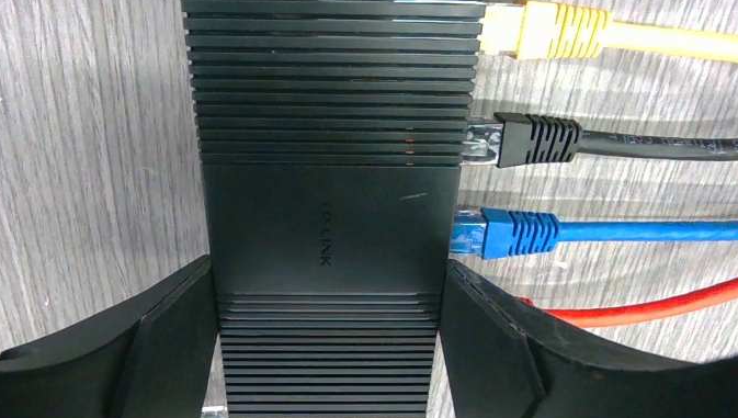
[request] depth of the surface at [680, 218]
No need to be exact. Spell it out.
[reply] Seventeen centimetres.
[request] Compare the depth of the surface at [702, 353] and the surface at [67, 381]. Which is farther?
[reply] The surface at [702, 353].
[request] Report the depth value at the surface at [3, 19]. No need to be exact. Spell it out.
[reply] Twelve centimetres.
[request] So how far is the surface at [64, 228] from the surface at [680, 218]? No need to be exact. Spell it out.
[reply] Twenty-one centimetres.
[request] Measured from the camera, is the surface at [64, 228] farther than the surface at [434, 100]? Write 1 for yes and 0 for no.
[reply] 1
[request] Report the depth value at the surface at [332, 9]. No need to be exact. Spell it out.
[reply] Ten centimetres.
